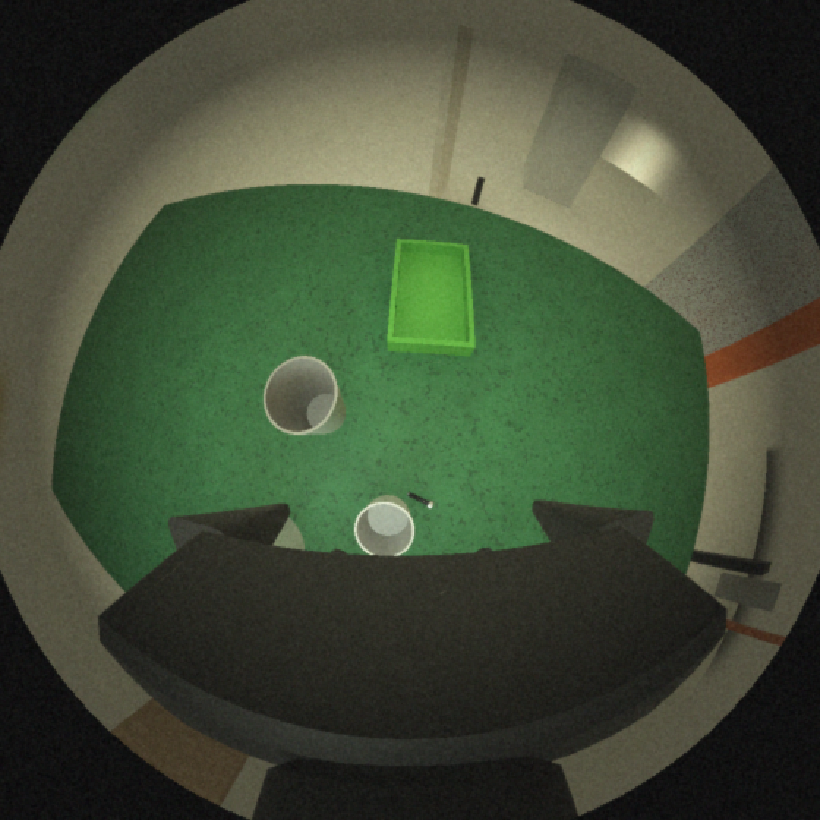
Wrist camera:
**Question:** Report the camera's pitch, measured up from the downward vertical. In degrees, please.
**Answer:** 11

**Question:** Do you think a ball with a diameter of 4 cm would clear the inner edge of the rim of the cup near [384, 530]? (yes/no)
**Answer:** yes

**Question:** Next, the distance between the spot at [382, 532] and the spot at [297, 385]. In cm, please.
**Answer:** 23

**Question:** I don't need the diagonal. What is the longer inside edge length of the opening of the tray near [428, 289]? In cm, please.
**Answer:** 20

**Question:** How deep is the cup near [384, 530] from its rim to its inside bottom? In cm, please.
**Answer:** 8

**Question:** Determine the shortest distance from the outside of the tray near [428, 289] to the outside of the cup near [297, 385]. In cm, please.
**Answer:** 10

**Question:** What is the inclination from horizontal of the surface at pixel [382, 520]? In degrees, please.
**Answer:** 0

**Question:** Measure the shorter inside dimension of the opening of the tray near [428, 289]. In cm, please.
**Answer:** 11

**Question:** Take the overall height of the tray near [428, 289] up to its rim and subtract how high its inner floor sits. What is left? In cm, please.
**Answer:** 3

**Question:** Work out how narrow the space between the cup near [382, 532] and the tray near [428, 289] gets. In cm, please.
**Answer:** 21

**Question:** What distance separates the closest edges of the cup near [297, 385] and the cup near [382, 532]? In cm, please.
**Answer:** 10

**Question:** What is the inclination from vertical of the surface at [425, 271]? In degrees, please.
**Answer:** 90

